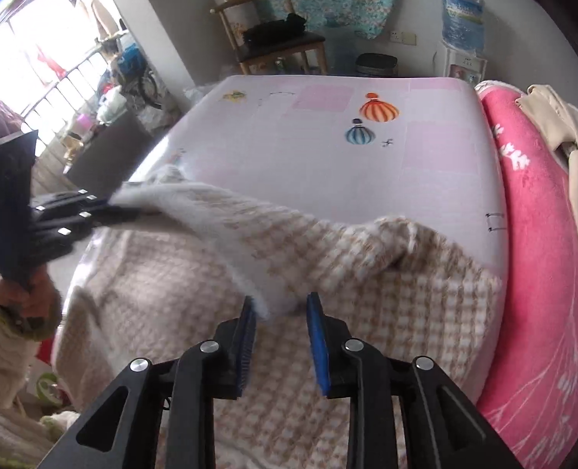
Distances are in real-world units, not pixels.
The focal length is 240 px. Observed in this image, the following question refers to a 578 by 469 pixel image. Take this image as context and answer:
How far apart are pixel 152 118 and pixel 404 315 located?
84.84 inches

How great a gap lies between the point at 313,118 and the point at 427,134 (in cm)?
17.6

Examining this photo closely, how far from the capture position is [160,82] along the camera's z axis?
3.954ft

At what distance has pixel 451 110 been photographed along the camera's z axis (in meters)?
0.25

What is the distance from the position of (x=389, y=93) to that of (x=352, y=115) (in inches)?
3.89

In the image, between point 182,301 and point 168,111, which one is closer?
point 182,301

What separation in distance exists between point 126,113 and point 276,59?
93.2 centimetres

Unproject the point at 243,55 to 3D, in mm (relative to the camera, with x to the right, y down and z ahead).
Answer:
(-192, -800, 821)

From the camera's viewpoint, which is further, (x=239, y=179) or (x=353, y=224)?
(x=239, y=179)

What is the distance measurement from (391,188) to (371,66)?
1164 mm

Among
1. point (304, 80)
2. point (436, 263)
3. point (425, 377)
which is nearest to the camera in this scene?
point (425, 377)

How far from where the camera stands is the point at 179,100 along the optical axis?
52.45 inches

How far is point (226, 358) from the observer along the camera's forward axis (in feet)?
0.23

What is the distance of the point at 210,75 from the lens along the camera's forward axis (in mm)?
1248

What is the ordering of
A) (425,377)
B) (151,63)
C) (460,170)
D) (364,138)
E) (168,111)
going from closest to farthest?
1. (425,377)
2. (460,170)
3. (364,138)
4. (151,63)
5. (168,111)

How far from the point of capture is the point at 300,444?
112mm

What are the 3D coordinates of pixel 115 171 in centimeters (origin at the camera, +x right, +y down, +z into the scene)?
(-103.9, -39.8, 112.0)

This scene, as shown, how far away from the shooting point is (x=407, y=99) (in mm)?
306

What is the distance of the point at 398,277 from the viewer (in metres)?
0.16

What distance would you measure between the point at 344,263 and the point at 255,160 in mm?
223

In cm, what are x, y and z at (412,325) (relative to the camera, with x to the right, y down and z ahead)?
(8.7, 6.3, 14.1)

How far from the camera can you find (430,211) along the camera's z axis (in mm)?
208
